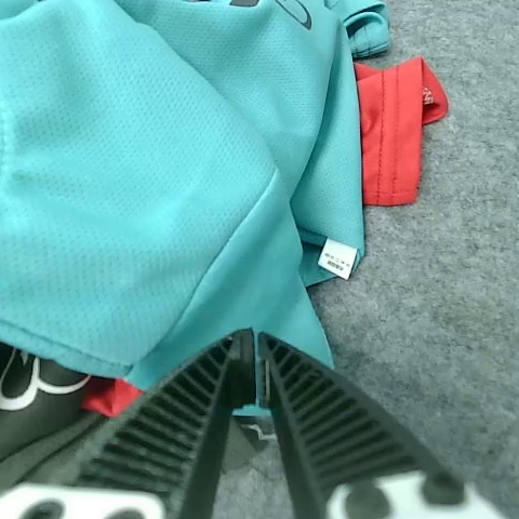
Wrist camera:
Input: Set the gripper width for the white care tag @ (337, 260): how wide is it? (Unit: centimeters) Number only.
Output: 1.4
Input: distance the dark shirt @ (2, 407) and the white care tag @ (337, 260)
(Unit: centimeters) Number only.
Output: 12.2
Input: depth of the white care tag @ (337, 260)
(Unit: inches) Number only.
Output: 7.6
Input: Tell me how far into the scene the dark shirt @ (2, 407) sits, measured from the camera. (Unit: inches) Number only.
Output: 5.5
